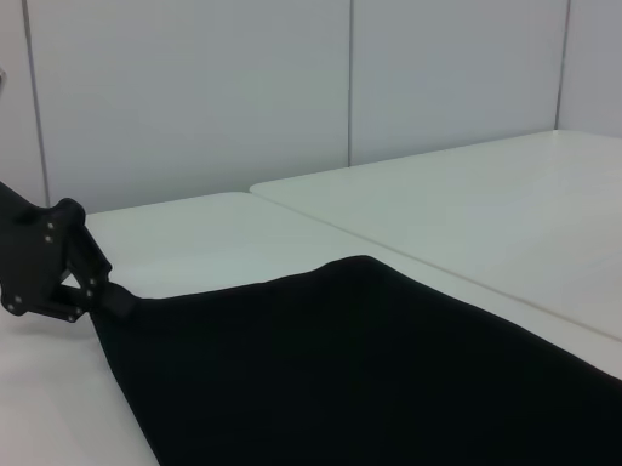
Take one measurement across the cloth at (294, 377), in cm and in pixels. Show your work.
True span ≈ 28.4 cm
Endpoints: (117, 378), (610, 376)
Span in pixels = sqrt((610 - 117)^2 + (378 - 376)^2) = 493 px
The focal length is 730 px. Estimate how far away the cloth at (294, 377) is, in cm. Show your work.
Distance = focal length * true span / span in pixels = 730 * 28.4 / 493 = 42.1 cm
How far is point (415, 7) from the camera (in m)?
0.977
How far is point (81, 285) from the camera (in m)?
0.480
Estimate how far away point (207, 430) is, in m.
0.376
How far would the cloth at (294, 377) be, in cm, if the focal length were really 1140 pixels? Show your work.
Distance = focal length * true span / span in pixels = 1140 * 28.4 / 493 = 65.7 cm
